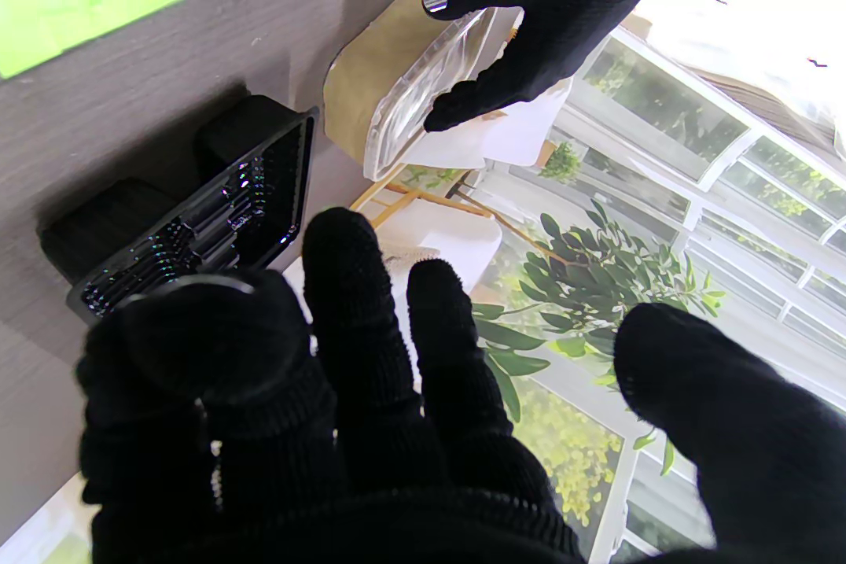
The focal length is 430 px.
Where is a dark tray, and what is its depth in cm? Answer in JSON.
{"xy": [138, 238], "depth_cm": 18.6}
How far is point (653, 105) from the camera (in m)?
0.77
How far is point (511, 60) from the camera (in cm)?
29.0
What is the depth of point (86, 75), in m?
0.16
